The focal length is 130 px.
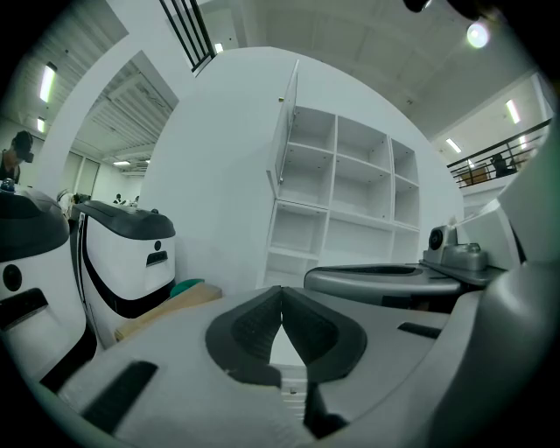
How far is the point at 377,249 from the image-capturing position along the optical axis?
0.866 meters

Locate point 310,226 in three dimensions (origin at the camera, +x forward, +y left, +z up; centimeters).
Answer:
(86.3, -19.8, -2.6)

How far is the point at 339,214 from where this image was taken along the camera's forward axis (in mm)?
707

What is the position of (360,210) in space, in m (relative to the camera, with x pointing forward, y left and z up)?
(0.877, -0.580, 0.086)

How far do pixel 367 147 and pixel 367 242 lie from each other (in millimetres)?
753

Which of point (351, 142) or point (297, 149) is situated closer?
point (297, 149)

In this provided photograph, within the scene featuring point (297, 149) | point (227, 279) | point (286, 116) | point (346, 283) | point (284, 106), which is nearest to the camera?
point (346, 283)

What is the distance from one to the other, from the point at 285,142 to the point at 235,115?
779mm

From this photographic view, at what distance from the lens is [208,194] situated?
890 mm

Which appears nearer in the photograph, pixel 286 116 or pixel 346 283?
pixel 346 283

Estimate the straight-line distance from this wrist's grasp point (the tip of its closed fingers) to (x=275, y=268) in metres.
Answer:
0.768

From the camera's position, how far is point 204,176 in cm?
89.9

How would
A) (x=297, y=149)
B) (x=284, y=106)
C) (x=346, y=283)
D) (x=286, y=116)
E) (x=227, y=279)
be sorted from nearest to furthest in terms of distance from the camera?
(x=346, y=283), (x=284, y=106), (x=286, y=116), (x=297, y=149), (x=227, y=279)

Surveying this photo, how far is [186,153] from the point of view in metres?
0.918

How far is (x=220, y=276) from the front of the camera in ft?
2.766

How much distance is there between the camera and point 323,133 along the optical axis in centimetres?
86.3

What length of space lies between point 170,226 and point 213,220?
291 mm

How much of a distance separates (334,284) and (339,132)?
108.9 cm

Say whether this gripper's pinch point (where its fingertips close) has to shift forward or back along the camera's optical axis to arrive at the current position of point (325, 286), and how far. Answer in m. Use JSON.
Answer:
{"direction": "back", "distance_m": 0.033}

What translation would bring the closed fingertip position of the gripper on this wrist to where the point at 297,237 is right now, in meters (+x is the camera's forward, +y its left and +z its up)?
(0.750, -0.102, -0.048)

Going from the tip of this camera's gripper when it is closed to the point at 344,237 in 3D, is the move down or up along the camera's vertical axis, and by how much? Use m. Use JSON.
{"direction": "down", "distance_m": 0.054}

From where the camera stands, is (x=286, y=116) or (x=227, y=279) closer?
(x=286, y=116)

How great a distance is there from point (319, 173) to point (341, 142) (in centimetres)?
36.5

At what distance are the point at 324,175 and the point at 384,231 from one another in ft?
2.138

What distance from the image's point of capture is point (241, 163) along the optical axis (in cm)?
90.2

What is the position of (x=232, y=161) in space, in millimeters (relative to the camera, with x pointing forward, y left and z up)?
(904, 358, 455)

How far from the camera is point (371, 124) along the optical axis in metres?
0.933
